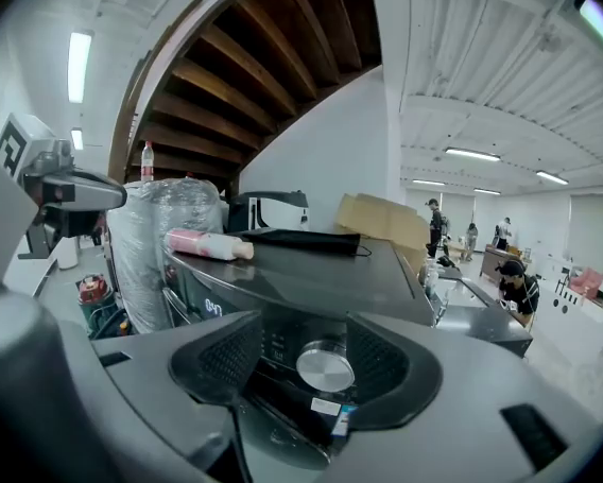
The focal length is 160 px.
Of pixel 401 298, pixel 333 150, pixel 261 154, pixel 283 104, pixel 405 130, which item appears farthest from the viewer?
pixel 405 130

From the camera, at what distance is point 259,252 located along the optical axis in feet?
1.009

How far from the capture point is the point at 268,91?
0.980m

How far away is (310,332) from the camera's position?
160 mm

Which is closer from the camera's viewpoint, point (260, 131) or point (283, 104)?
point (283, 104)

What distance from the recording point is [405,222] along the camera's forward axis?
82.6 centimetres

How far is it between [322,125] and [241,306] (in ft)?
5.748

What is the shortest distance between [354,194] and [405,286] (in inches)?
57.23

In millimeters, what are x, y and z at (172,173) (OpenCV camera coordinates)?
(-1319, -670, 1301)

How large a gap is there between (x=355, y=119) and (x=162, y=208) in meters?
1.685

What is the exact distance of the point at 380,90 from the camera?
1100 millimetres

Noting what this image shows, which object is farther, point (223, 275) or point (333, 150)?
point (333, 150)

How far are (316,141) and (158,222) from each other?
1.498m

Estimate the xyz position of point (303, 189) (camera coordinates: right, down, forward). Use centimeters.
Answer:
(1.5, -54.8, 163.4)

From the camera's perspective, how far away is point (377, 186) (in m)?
1.375

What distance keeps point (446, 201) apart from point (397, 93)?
5.177 m

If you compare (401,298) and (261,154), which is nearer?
(401,298)

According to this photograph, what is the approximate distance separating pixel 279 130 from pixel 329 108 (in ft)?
1.859

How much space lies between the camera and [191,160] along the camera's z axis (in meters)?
1.346

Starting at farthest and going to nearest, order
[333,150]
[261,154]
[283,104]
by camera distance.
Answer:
[261,154], [333,150], [283,104]

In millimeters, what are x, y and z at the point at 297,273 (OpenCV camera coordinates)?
(-5, 40, 199)

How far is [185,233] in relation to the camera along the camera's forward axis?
1.016ft

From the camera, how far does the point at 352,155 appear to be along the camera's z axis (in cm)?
137.5
